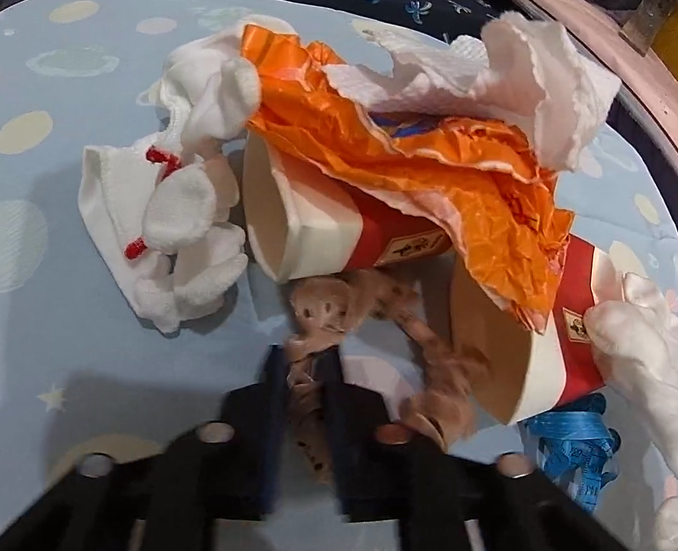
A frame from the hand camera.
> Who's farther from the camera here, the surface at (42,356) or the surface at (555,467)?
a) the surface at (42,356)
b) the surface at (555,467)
b
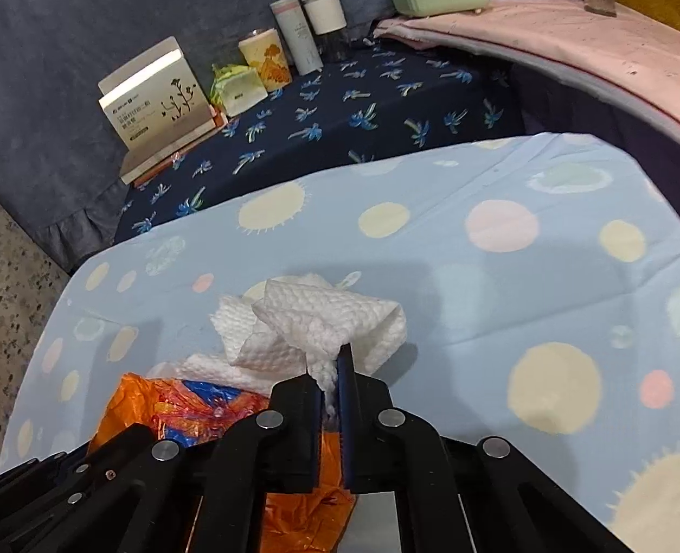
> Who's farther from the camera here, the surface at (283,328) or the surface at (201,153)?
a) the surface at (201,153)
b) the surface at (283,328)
a
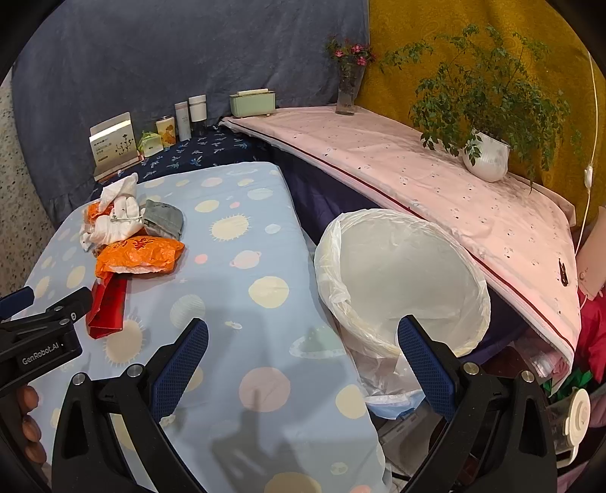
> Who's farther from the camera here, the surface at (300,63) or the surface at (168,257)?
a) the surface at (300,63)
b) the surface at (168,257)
a
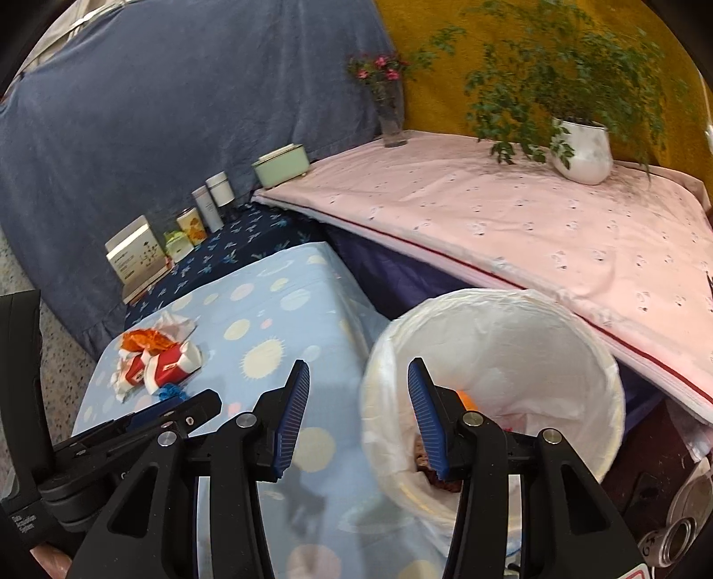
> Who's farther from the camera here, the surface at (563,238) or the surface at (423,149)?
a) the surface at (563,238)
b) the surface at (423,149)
b
